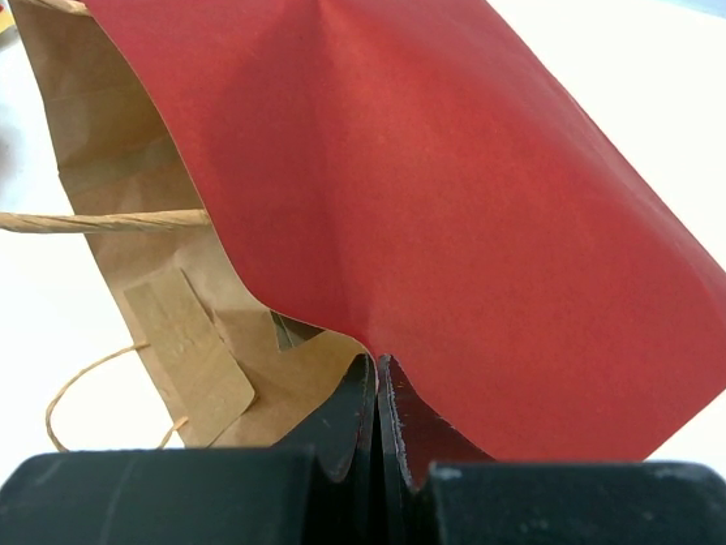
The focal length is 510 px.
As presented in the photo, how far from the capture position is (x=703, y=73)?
0.403 meters

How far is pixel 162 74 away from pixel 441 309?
4.22 inches

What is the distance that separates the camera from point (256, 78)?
0.160 meters

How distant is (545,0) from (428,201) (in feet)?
1.214

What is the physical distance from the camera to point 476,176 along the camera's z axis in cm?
17.6

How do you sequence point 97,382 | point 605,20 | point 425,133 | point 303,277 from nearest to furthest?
1. point 303,277
2. point 425,133
3. point 97,382
4. point 605,20

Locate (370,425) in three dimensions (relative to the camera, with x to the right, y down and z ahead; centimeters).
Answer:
(0.2, 2.9, 9.5)

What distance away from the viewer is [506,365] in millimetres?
161

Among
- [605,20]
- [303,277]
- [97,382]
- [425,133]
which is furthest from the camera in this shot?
[605,20]

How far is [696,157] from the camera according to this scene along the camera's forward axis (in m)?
0.380

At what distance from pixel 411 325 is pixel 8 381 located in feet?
1.187

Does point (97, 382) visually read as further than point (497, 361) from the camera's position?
Yes

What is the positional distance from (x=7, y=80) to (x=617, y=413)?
1.820 ft

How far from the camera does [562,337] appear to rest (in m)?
0.169

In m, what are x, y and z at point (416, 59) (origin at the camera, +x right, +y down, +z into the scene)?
(0.019, -0.076, 0.184)

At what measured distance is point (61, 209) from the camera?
423 millimetres

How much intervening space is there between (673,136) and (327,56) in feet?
1.091

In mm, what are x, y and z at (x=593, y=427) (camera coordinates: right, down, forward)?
(76, 51, 164)

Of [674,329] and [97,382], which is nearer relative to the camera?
[674,329]

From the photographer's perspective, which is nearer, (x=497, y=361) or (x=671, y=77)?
(x=497, y=361)

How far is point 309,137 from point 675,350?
149 mm

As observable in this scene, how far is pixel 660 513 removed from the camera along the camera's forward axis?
0.031m

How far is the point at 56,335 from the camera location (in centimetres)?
38.9
